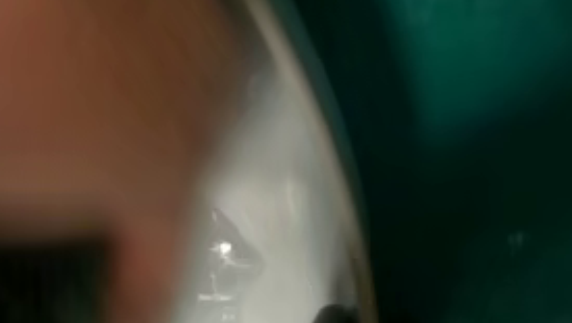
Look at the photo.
Give me the depth of the surface at (485, 105). Reply in plain English.
The surface at (485, 105) is at a depth of 8.1 centimeters.
The surface at (221, 236): less than 20 centimeters from camera?
Yes.
How much distance separates the camera from the surface at (157, 294)? Reply in plain English.
Looking through the camera, the surface at (157, 294) is about 11.3 centimeters away.
Find the depth of the surface at (404, 48). Reply in plain English.
From where the picture was taken, the surface at (404, 48) is about 8.2 centimeters away.
How far off is the surface at (360, 299) from whoever took this picture? Reply in plain English.
The surface at (360, 299) has a depth from the camera of 9.6 centimeters.
What's the camera's distance to the surface at (543, 292)? Reply in plain English.
Measured from the camera, the surface at (543, 292) is 9.1 centimeters away.
How far off is the surface at (256, 13) from whoever took this picture? Reply in plain English.
The camera sees the surface at (256, 13) at a depth of 8.7 centimeters.
